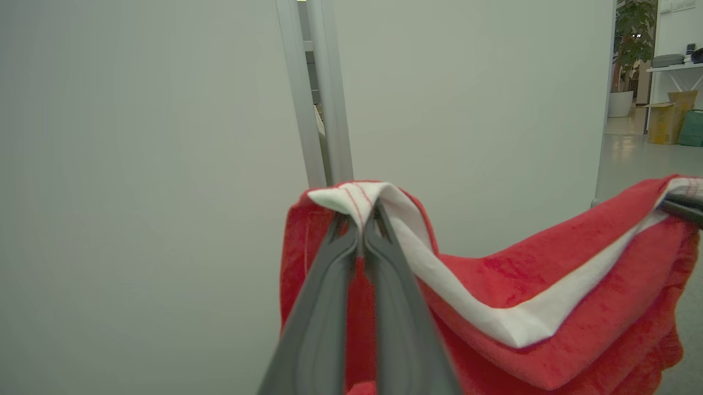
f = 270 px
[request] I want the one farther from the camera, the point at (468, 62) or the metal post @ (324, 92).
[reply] point at (468, 62)
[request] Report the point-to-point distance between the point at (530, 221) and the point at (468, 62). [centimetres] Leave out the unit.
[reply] 45.3
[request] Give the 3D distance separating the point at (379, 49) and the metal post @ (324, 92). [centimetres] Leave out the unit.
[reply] 12.1
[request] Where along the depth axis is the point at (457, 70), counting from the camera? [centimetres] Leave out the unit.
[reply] 51.2
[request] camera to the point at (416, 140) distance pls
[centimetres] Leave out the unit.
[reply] 50.0
